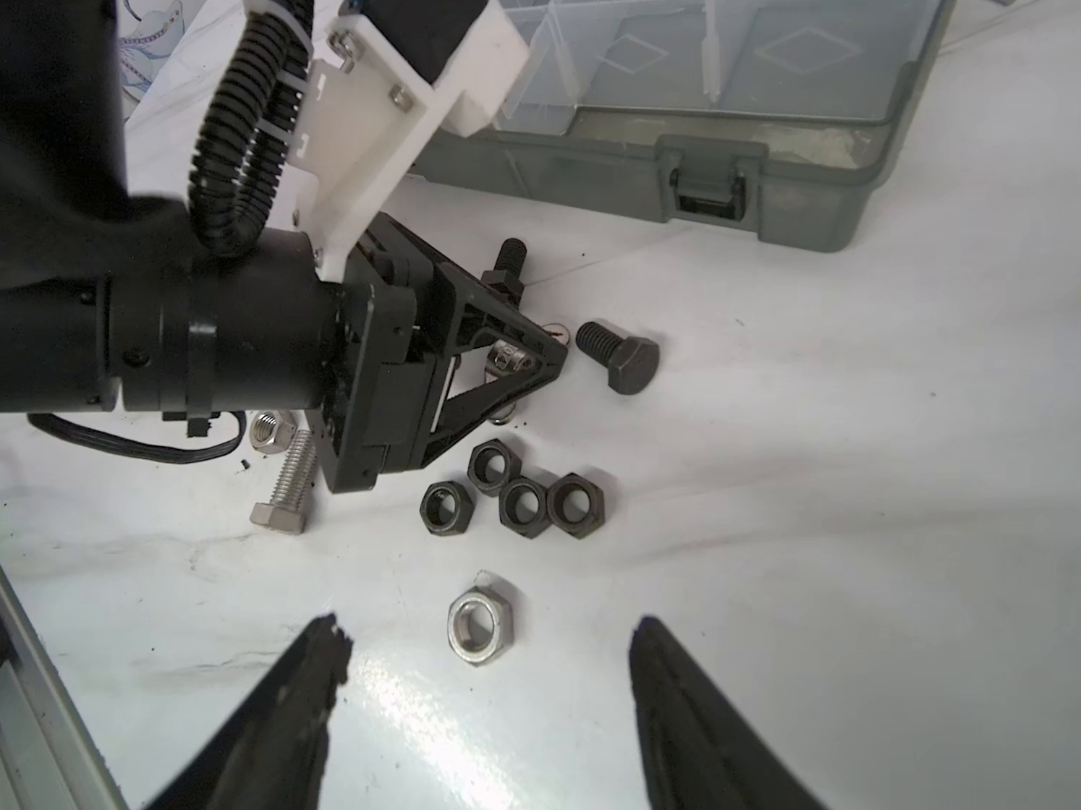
Fingers open to 4cm. Is the silver nut narrow enough for them? Yes or no?
Yes

Look at the silver screw: is the silver nut to its left or its right in the photo?
Right

The silver nut doesn't move. Which direction in the frame, up or down, does the silver screw have to travel to reach it?
Down

